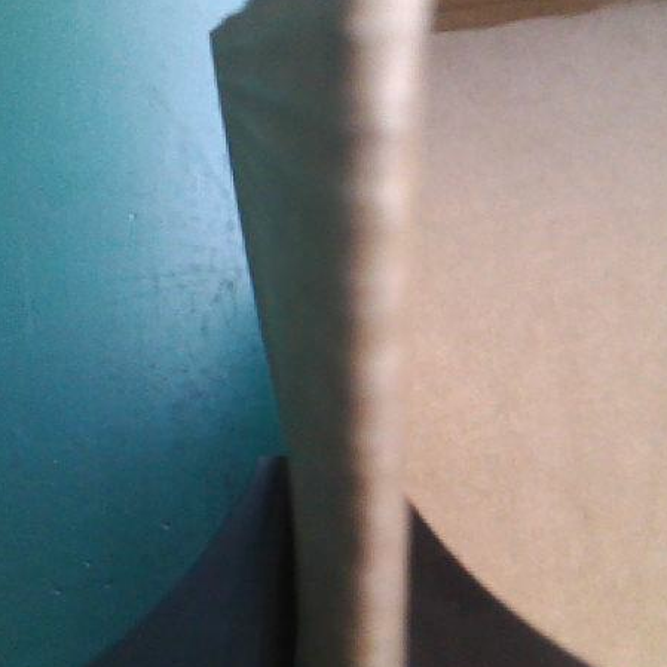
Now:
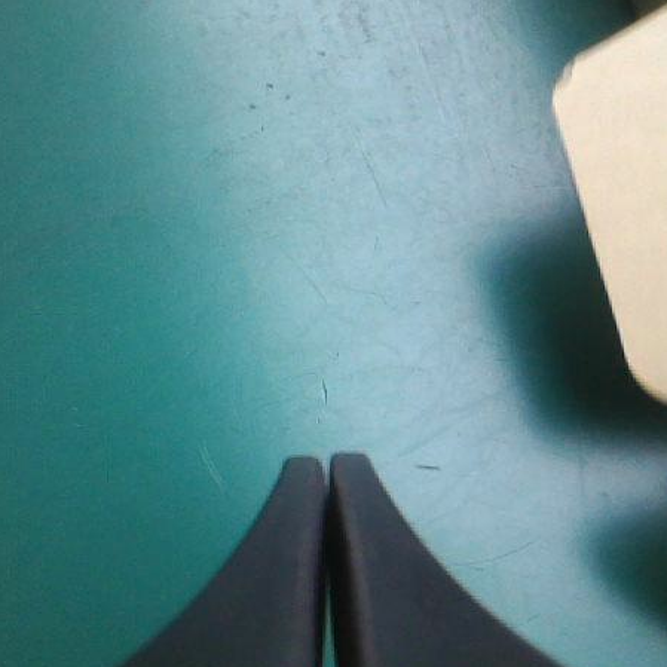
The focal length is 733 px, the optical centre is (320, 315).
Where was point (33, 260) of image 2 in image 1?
out of view
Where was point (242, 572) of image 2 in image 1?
on the gripper
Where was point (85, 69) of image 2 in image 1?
out of view
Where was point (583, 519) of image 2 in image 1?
out of view
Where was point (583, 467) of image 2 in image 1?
out of view
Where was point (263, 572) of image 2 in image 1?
on the gripper
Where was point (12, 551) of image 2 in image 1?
out of view
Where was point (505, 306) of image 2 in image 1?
out of view
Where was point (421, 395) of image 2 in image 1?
out of view
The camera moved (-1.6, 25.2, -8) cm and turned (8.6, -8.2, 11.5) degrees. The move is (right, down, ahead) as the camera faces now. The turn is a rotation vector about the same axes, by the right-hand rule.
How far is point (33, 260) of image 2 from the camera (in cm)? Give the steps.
Same point in image 1: out of view, so can't triangulate
Depth by eye ≈ 31.6 cm
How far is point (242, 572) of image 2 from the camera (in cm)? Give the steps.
Same point in image 1: it moves with the camera, so can't triangulate
Depth by eye ≈ 8.2 cm
